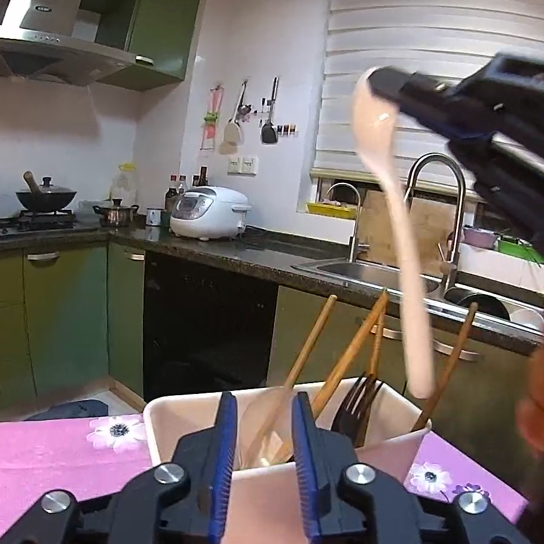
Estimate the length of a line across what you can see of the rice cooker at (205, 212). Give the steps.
True size ≈ 29.8 cm
Opposite edges: (173, 209), (246, 216)
Size in pixels = √((246 − 173)² + (216 − 209)²) = 73 px
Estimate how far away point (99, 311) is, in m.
1.543
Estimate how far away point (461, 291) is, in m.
1.052
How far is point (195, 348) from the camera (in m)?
1.265
